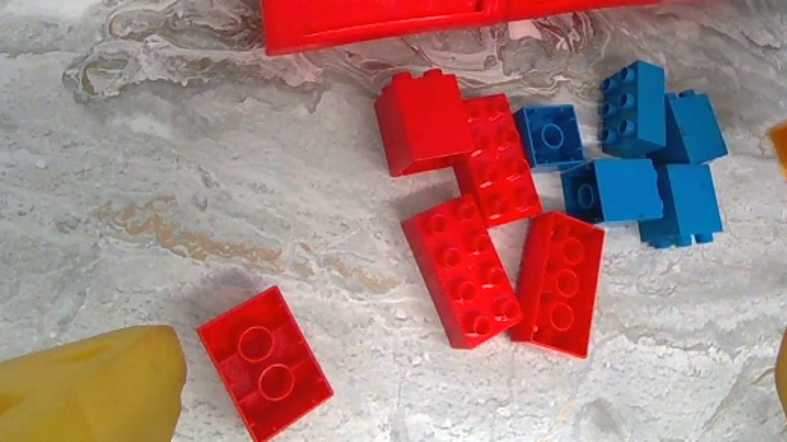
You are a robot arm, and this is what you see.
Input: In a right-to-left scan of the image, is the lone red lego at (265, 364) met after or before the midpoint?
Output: After
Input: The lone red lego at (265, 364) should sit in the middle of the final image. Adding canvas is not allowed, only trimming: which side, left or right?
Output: Right
